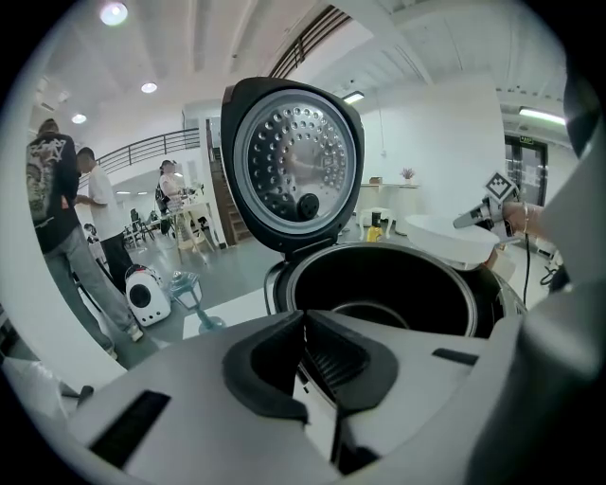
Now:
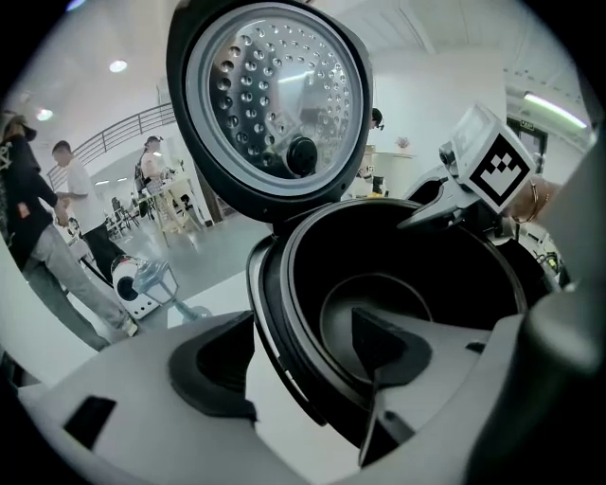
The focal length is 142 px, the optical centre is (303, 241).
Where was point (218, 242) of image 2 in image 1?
[229, 263]
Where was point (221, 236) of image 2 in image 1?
[233, 258]
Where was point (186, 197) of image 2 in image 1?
[203, 219]
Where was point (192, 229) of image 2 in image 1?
[206, 250]
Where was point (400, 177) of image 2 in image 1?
[405, 206]
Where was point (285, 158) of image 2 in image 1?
[295, 208]
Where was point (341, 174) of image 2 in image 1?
[337, 217]
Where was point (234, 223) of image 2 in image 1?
[246, 247]
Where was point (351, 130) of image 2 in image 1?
[346, 184]
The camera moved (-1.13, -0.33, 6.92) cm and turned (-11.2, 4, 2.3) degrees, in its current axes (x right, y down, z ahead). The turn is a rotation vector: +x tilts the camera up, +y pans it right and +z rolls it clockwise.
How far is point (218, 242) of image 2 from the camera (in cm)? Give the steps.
In image 1: (229, 263)
Lens distortion: too large to triangulate
Estimated depth: about 157.7 cm
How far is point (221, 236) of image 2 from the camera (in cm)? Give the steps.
In image 1: (233, 258)
Lens distortion: too large to triangulate
Estimated depth: about 167.6 cm
